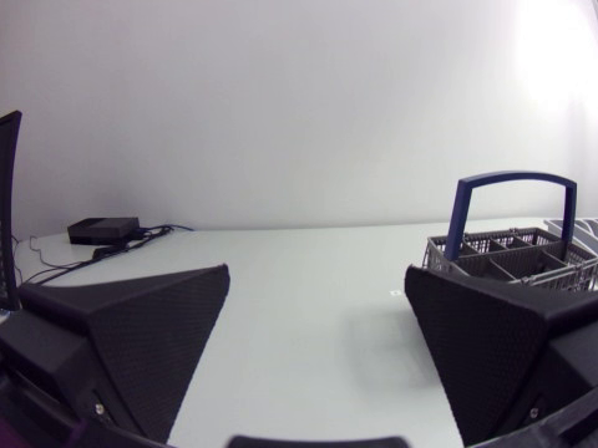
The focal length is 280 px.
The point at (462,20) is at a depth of 0.604 m.
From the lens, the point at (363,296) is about 0.439 m away.
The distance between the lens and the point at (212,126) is 0.737 m.
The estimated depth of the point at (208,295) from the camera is 0.089 m.
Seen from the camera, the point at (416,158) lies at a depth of 0.751 m.
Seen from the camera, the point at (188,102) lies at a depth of 0.715 m.
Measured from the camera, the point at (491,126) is 0.708 m away.
